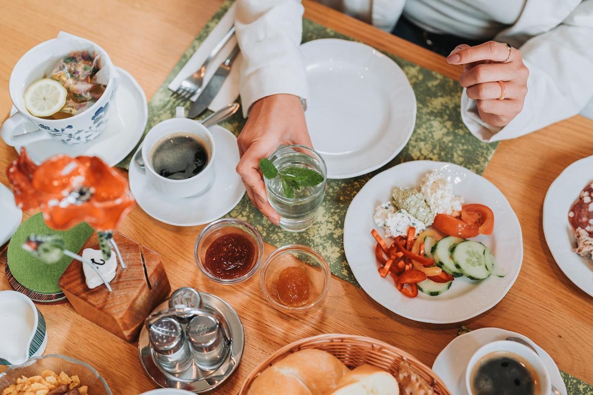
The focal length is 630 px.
Q1. Is the plate of vegetables seen at (433, 242)'s width under 42 centimetres?
A1. Yes.

Q2. The coffee saucer seen at (113, 133) from the second coffee cup seen at (179, 157), distance? Answer in a sentence.
A2. The vector from the coffee saucer seen at (113, 133) to the second coffee cup seen at (179, 157) has a length of 11.3 centimetres.

Q3. Can the hand, opened 20 centimetres, get around the second coffee cup seen at (179, 157)?
A3. Yes.

Q4. What's the minimum gripper opening that fits around the coffee saucer seen at (113, 133)? Answer in a sentence.
A4. The true width of the coffee saucer seen at (113, 133) is 16.0 centimetres.

